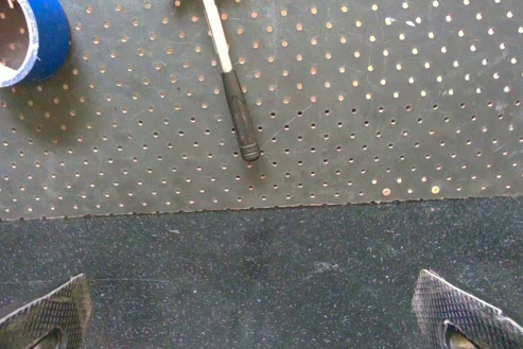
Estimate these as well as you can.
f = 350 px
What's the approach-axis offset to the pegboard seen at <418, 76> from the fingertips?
24.2 cm

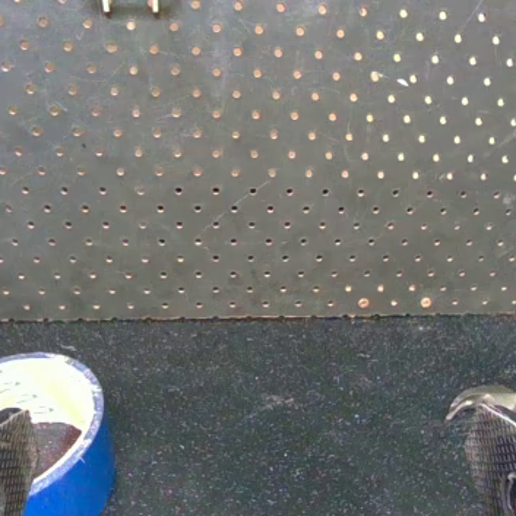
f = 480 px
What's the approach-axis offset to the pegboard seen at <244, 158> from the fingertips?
24.3 cm

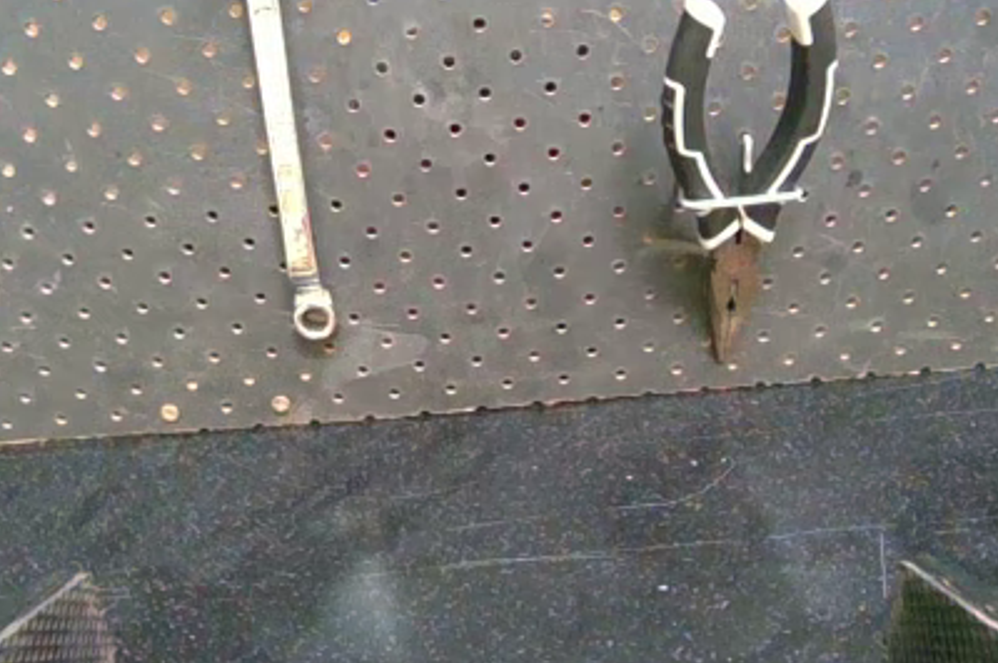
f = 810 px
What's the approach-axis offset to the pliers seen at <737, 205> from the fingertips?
22.3 cm

